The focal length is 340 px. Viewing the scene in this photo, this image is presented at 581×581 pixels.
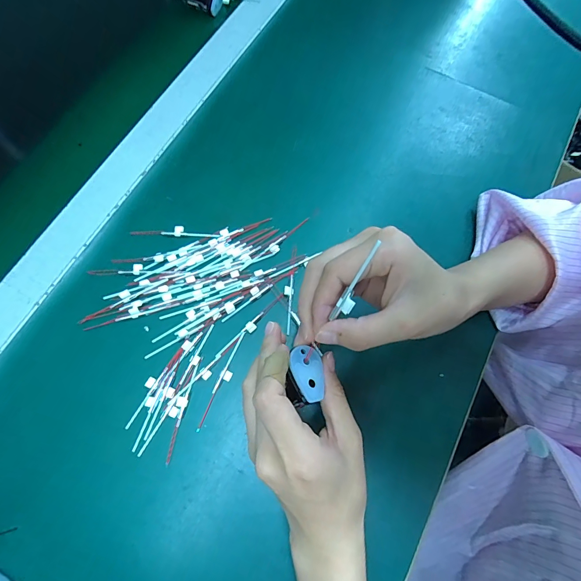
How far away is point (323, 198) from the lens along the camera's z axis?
14.87 inches

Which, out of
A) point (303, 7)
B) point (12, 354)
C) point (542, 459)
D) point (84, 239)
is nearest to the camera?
point (542, 459)

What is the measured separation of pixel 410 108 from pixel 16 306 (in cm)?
47.4

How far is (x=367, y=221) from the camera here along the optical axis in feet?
1.202

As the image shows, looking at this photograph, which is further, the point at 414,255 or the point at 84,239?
the point at 84,239

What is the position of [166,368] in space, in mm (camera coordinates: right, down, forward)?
(-113, 71, 311)

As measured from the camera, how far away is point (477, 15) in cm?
44.8

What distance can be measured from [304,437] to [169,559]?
7.48 inches

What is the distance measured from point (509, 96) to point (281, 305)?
1.267 ft

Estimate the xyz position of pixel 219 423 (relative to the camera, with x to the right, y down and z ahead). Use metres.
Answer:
(-0.062, 0.117, 0.300)

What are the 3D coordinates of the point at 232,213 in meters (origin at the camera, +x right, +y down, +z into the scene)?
(-0.062, -0.082, 0.366)

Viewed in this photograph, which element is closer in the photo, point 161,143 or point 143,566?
point 143,566

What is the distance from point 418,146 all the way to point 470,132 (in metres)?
0.063

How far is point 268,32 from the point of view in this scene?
440mm

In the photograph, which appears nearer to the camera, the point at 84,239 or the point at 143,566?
the point at 143,566

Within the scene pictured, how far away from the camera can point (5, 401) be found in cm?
30.2

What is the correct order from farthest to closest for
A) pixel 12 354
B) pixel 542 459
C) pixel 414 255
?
1. pixel 12 354
2. pixel 542 459
3. pixel 414 255

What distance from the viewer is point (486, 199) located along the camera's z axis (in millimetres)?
353

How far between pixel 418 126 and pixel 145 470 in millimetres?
454

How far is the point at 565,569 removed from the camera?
0.204m

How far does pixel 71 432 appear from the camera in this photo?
0.297m

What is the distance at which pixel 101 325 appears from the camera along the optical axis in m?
0.322

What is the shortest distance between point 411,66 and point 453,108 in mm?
76
